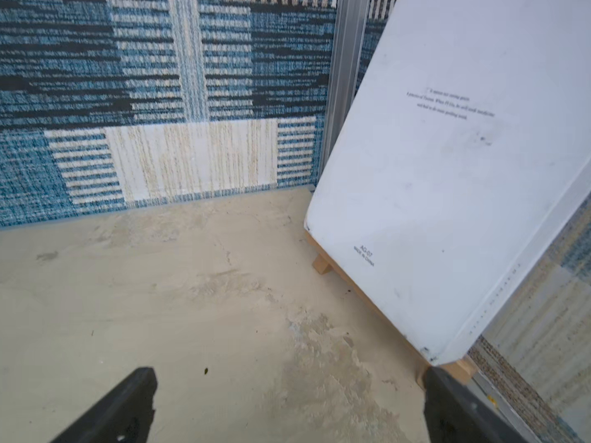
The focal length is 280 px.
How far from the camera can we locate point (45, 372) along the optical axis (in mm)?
228

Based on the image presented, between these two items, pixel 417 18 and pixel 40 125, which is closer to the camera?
pixel 417 18

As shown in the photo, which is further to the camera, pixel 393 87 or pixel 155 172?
pixel 155 172

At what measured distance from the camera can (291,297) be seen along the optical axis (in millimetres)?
314

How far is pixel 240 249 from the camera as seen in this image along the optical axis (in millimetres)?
369

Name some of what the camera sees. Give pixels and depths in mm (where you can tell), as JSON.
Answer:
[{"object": "tall white hardcover book", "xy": [455, 175], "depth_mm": 188}, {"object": "pale wooden stand", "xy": [323, 265]}]

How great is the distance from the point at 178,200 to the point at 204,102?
0.16m

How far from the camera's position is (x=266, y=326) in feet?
0.92

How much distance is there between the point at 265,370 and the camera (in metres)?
0.24

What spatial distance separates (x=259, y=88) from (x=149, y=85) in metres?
0.15

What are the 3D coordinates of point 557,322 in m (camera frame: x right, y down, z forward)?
(0.218, 0.079, 0.235)

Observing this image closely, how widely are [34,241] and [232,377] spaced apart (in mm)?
315

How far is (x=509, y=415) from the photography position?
255 millimetres

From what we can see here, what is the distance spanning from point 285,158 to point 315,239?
0.25 m

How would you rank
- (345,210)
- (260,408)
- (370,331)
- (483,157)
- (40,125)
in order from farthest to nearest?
(40,125) > (370,331) > (345,210) > (260,408) > (483,157)

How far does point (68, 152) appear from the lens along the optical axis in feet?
1.24

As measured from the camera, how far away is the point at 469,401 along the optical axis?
0.08 meters

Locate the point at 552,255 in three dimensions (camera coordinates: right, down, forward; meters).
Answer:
(0.214, 0.026, 0.236)
